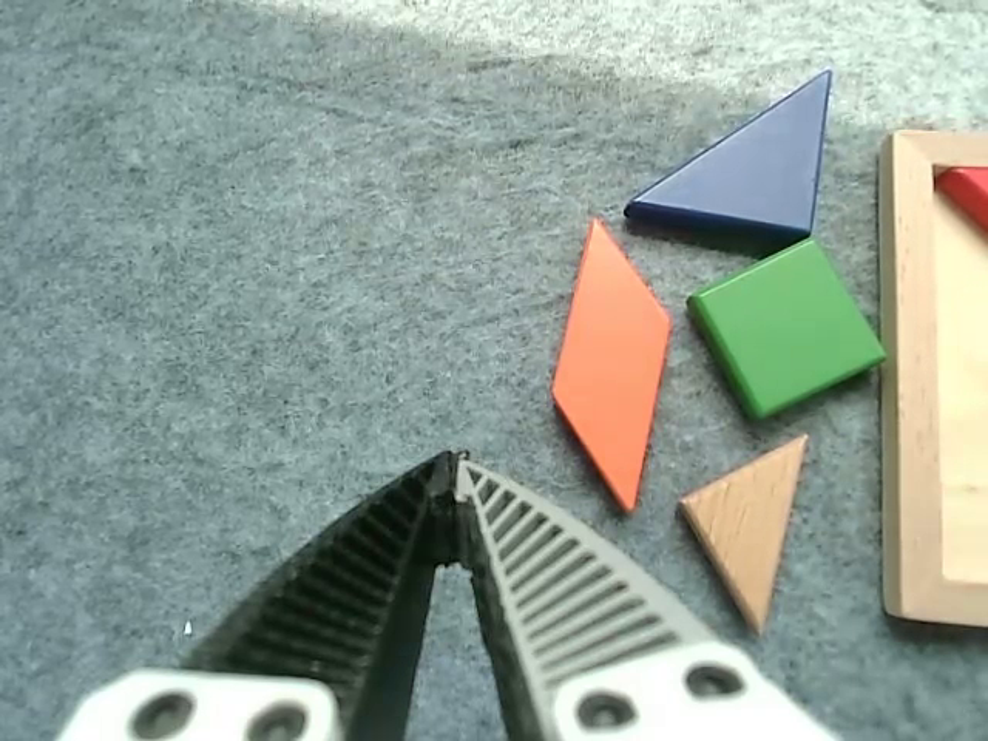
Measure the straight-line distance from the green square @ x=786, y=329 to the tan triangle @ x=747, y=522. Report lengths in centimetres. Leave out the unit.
4.8
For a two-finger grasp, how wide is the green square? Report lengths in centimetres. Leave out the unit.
3.6
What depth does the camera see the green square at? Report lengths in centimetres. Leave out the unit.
17.2
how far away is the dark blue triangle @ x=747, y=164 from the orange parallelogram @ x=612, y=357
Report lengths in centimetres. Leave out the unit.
6.2
